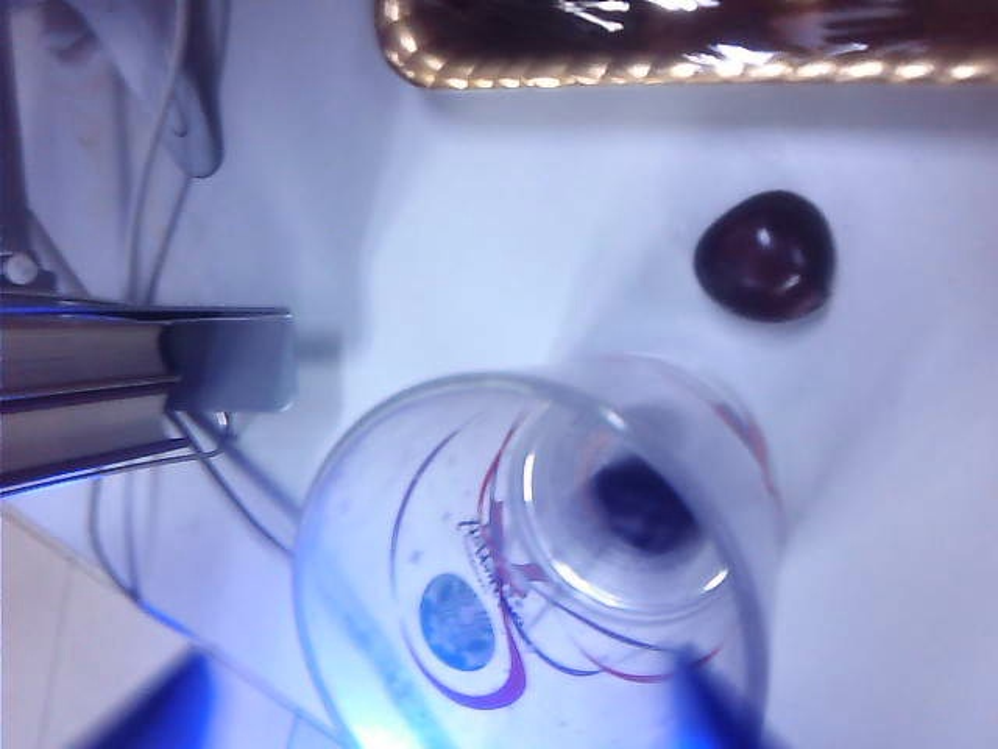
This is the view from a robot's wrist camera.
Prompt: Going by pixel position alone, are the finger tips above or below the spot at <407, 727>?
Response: Above.

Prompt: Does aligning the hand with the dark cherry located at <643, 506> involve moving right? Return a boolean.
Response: True

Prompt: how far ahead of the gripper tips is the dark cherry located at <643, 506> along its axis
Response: About 80 mm.

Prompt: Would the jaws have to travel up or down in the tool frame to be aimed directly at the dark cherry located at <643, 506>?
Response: Down.

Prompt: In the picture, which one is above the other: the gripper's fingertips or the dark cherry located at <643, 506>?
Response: The dark cherry located at <643, 506>.

